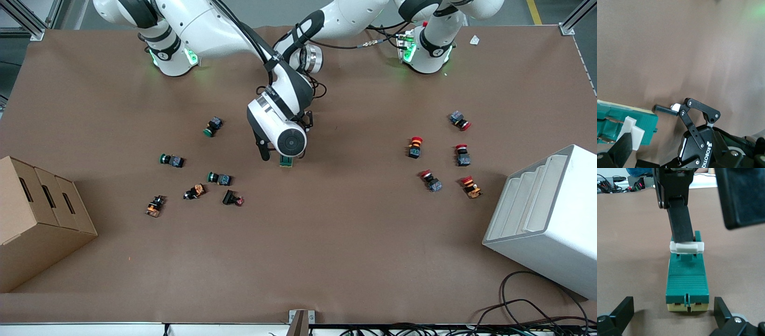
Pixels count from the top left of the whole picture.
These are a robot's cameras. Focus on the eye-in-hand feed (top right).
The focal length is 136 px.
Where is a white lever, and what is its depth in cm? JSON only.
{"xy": [633, 132], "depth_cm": 14.8}
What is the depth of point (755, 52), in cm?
36.6
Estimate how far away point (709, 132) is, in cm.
21.7
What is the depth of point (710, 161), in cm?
21.2
